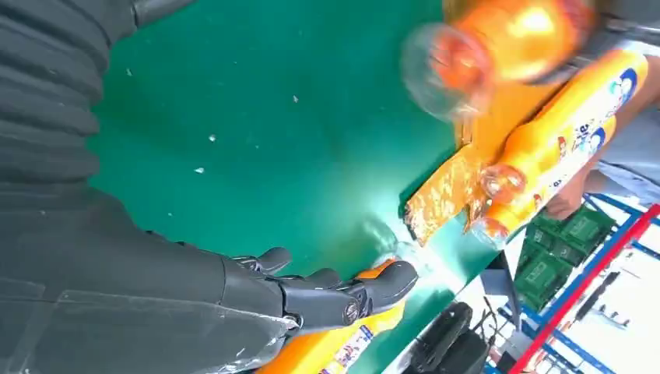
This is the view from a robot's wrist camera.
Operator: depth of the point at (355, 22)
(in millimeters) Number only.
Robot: 250
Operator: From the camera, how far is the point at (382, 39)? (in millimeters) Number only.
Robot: 274
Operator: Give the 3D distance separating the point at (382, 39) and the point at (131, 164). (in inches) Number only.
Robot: 8.2
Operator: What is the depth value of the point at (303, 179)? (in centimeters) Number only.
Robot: 29.8
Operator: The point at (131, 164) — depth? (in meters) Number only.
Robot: 0.203
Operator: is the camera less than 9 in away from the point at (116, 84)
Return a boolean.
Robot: true
